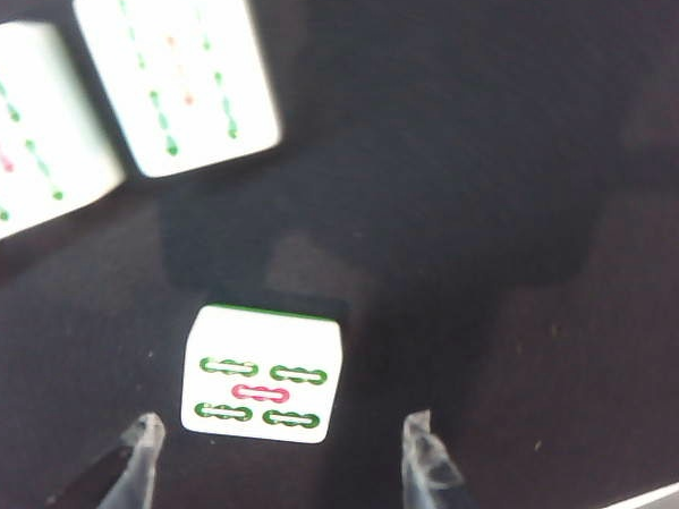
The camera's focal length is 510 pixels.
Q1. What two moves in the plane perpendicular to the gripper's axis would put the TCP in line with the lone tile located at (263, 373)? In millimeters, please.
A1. Left: 9 millimeters and down: 27 millimeters.

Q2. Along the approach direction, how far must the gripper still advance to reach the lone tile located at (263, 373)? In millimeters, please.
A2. 46 millimeters.

